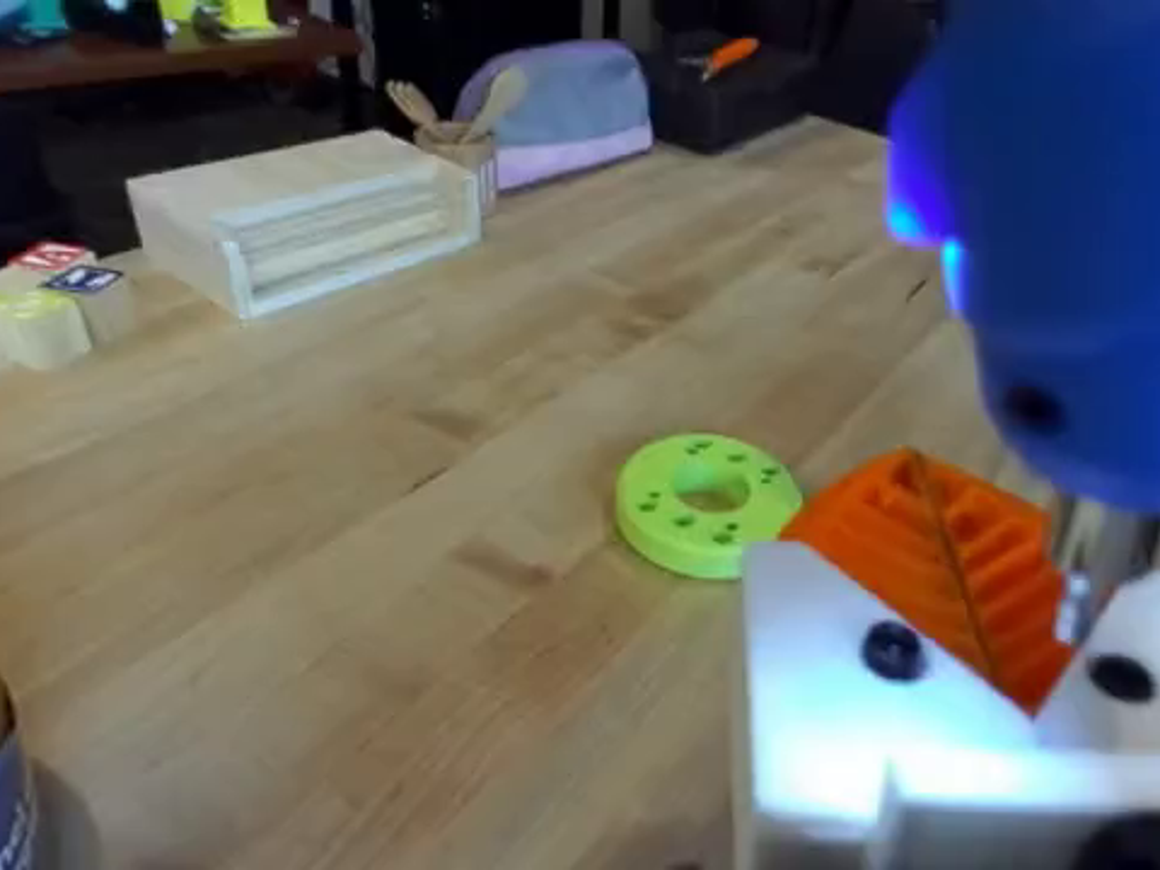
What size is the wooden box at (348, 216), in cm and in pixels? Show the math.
True size ≈ 21.5 cm
Edges: (149, 256), (476, 191)
Size in pixels = √((476 − 149)² + (256 − 191)²) = 333 px
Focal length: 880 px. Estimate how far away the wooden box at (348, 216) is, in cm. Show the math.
Depth = focal length × true size / size in pixels = 880 × 21.5 / 333 = 56.8 cm
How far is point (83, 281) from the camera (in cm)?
49.9
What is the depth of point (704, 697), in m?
0.351
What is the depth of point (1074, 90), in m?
0.082
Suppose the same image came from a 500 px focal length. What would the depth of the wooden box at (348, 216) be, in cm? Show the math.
Depth = focal length × true size / size in pixels = 500 × 21.5 / 333 = 32.3 cm
